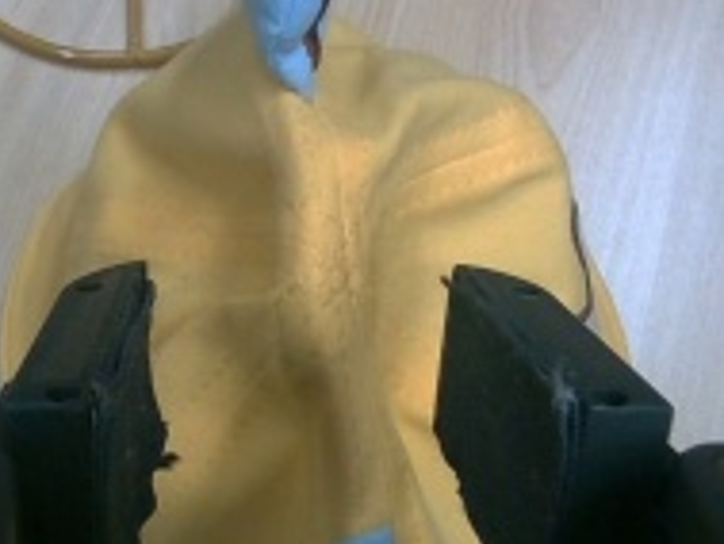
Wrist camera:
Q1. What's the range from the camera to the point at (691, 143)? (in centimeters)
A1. 29.2

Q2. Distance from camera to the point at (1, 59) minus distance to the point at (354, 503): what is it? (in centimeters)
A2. 14.5

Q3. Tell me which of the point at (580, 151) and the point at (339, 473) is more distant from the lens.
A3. point at (580, 151)

